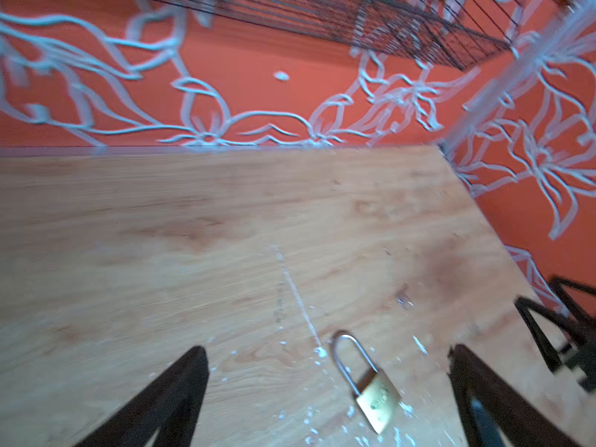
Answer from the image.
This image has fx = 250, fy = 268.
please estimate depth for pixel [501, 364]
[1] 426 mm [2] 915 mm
1
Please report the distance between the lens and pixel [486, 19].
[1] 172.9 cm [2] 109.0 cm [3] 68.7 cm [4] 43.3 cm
4
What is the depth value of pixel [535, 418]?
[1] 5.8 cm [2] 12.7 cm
1
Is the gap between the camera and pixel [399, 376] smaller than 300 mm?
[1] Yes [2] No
2
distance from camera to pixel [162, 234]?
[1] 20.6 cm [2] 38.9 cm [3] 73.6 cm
2
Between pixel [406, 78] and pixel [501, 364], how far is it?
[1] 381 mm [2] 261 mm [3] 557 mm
3
